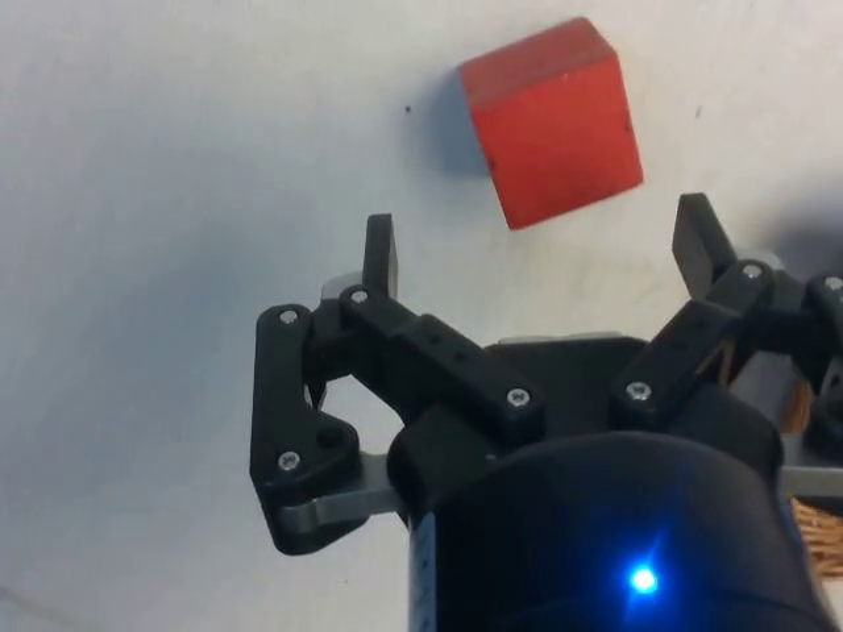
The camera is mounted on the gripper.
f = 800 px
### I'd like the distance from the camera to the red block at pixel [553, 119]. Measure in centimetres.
Depth: 26.8 centimetres.

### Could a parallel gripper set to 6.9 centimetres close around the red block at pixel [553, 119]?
Yep

